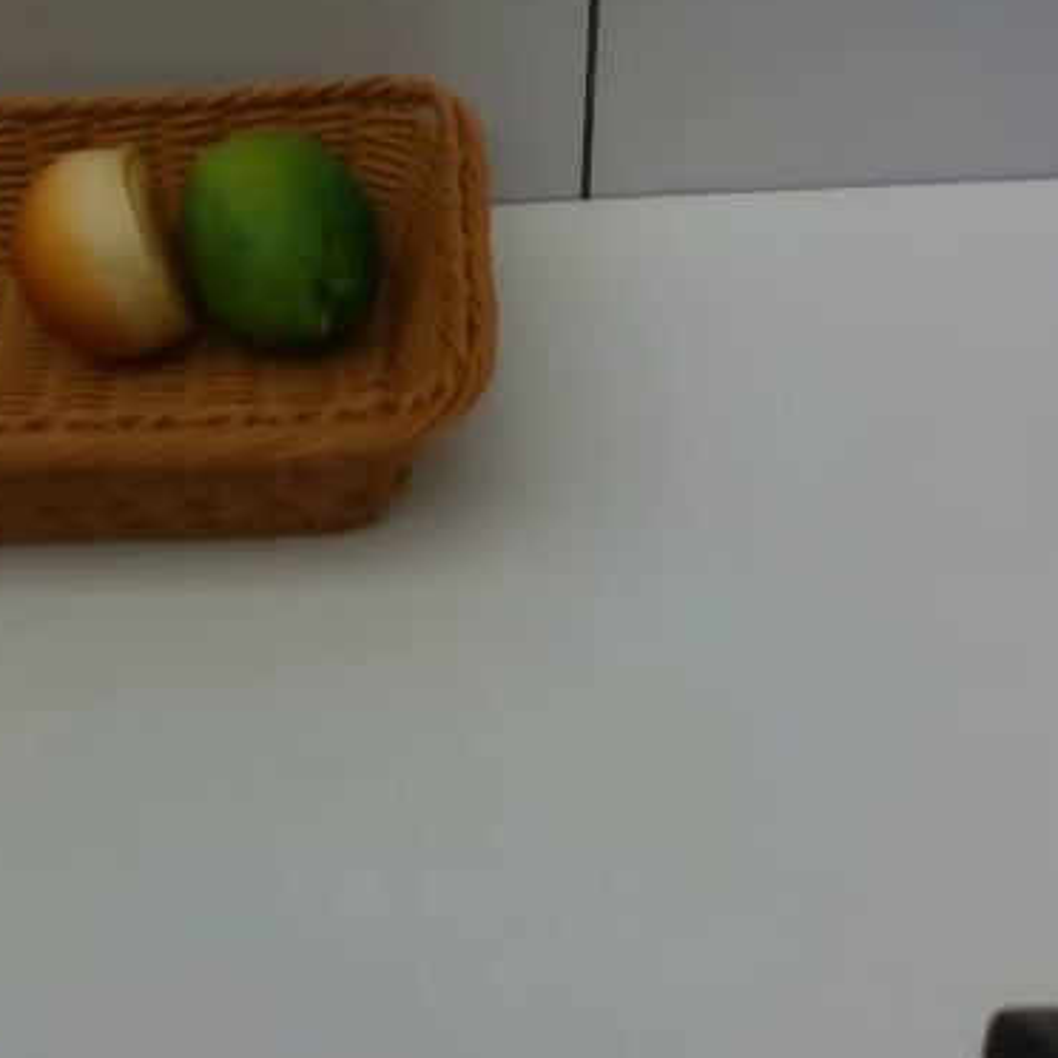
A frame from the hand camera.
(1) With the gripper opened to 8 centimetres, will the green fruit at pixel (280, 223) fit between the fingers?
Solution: Yes
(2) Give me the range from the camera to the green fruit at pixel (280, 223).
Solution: ~522 millimetres
